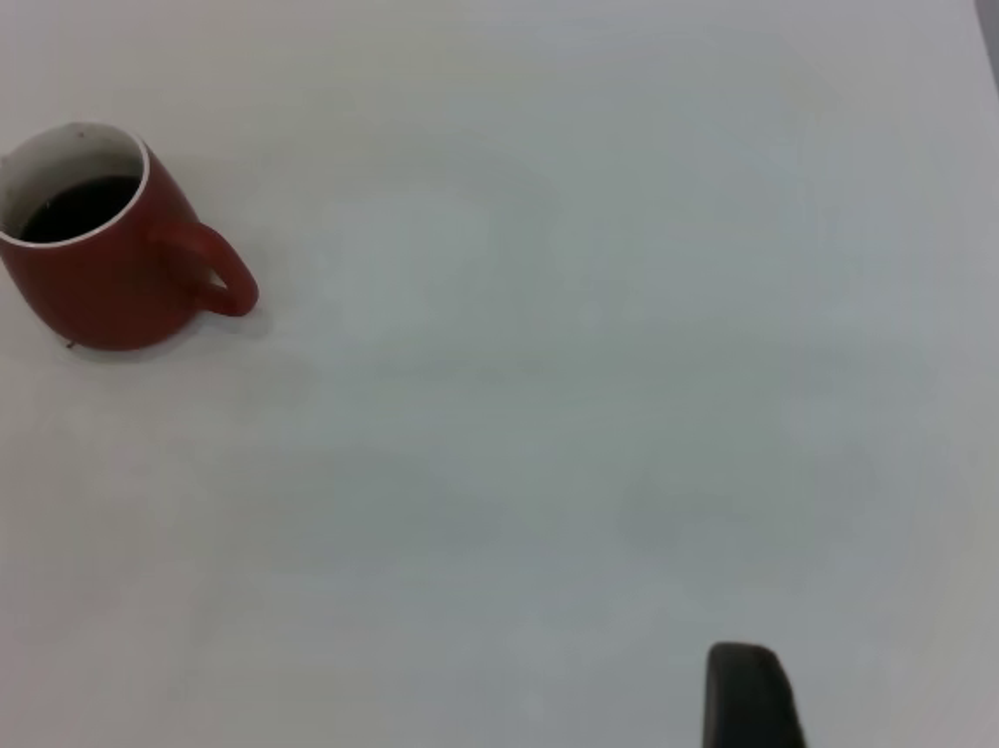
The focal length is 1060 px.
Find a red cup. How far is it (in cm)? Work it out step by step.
Pixel: (122, 286)
Opposite edges: (34, 311), (180, 190)
Size in the image = √((180 − 34)² + (311 − 190)²) = 190 px
Actual size ≈ 9.2 cm
Distance from the camera = focal length × actual size ÷ size in the image = 1060 × 9.2 ÷ 190 = 51.3 cm
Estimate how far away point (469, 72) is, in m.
0.64
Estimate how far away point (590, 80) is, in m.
0.64
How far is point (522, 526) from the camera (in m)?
0.50
